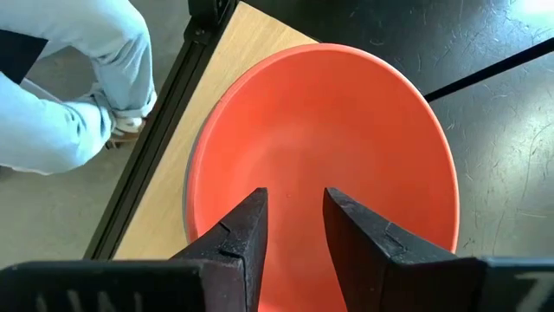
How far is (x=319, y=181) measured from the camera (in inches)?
7.18

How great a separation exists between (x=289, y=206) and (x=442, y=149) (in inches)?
3.71

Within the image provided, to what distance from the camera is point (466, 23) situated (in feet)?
1.16

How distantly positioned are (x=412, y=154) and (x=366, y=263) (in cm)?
11.9

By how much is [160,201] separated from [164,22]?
839mm

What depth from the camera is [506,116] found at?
349 millimetres

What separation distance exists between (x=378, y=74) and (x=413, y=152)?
0.176 feet

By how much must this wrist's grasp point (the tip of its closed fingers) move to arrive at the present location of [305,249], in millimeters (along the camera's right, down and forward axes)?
(8, 39, 66)

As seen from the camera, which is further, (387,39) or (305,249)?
(387,39)

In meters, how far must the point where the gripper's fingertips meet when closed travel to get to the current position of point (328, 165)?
0.08

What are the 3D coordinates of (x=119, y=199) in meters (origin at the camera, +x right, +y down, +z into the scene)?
(-0.136, 0.039, 0.246)

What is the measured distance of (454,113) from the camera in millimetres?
333

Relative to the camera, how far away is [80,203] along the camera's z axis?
36.01 inches

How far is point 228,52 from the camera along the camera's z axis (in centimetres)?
23.7

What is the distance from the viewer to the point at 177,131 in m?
0.22

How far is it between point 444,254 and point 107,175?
3.483 feet

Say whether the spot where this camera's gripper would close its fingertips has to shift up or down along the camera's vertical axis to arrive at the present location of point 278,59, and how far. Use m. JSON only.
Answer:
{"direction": "up", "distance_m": 0.062}

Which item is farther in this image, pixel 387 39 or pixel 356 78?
pixel 387 39

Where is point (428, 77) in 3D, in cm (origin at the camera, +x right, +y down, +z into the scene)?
(18.0, -9.1, 33.0)

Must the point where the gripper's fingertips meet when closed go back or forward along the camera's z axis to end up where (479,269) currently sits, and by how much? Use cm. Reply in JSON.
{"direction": "back", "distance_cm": 7.3}

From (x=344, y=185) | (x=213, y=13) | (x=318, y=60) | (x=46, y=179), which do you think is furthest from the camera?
(x=46, y=179)

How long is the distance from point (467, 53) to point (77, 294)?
1.424ft

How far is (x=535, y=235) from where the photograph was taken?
336 mm

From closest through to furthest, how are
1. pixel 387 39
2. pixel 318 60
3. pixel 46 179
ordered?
pixel 318 60 < pixel 387 39 < pixel 46 179

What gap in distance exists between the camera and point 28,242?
87.3 centimetres

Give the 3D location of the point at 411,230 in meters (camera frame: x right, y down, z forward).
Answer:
(0.081, 0.044, 0.168)

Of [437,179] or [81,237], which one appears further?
[81,237]
